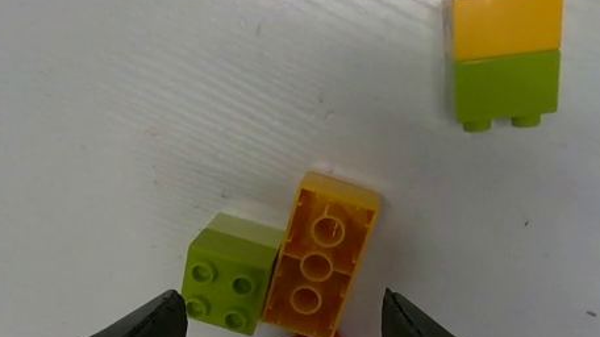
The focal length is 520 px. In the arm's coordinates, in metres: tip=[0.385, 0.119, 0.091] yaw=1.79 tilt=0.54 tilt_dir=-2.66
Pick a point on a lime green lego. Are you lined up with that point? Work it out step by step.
Lime green lego: at (232, 256)
Where the gripper would land: (311, 237)
Error right in the image: about -0.029 m
Error up in the image: about -0.005 m
Image right, in the arm's axes = (cos(yaw), sin(yaw)) = (cos(1.79), sin(1.79)) = (-0.217, 0.976)
Image up, in the arm's axes = (-sin(yaw), cos(yaw)) = (-0.976, -0.217)
Move = error right * image right + error up * image up = -0.029 * (-0.217, 0.976) + (-0.005) * (-0.976, -0.217) = (0.011, -0.027) m
Target = tip + move = (0.385, 0.119) + (0.011, -0.027) = (0.396, 0.092) m
Distance to move = sqrt(0.011^2 + (-0.027)^2) = 0.029 m
Lined up (within 0.02 m)? 0.029 >= 0.02, so no
